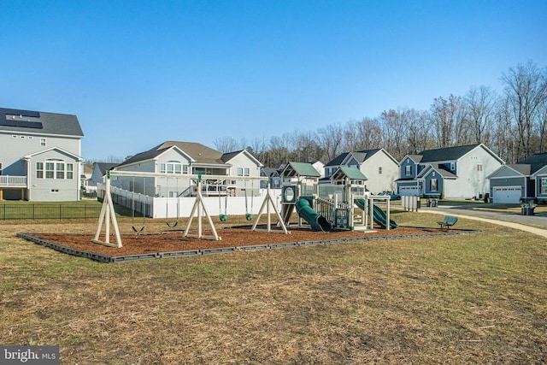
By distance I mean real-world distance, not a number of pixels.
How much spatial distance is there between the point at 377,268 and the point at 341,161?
59.8 m

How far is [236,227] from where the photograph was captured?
22266 mm

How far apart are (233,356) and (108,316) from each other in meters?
2.40

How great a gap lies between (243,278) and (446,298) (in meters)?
4.07

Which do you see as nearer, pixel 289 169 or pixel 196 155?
pixel 289 169

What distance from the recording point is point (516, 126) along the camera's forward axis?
71.6 metres

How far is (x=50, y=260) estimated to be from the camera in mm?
11109

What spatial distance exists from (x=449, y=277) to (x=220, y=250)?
6.62 metres

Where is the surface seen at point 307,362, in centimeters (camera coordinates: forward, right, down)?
(460, 37, 199)

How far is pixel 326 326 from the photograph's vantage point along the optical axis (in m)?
5.80

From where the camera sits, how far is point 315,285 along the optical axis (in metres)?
8.42

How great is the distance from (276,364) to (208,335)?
47.7 inches

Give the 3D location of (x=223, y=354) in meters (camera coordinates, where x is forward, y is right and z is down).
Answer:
(4.79, -0.57, 1.97)

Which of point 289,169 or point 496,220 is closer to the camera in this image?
point 289,169

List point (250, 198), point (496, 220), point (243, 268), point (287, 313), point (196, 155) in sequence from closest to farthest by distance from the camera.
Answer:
point (287, 313) → point (243, 268) → point (496, 220) → point (250, 198) → point (196, 155)

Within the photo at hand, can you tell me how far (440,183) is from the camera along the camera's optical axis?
57.2m

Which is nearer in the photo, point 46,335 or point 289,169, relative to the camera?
point 46,335

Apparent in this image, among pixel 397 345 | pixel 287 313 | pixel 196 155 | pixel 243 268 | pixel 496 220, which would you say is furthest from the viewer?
pixel 196 155

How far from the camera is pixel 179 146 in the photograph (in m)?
46.9

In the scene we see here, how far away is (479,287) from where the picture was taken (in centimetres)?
829

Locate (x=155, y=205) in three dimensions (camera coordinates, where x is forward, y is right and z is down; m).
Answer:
(28.94, -8.15, 1.60)

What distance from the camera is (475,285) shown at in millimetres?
8516

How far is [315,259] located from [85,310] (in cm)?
667
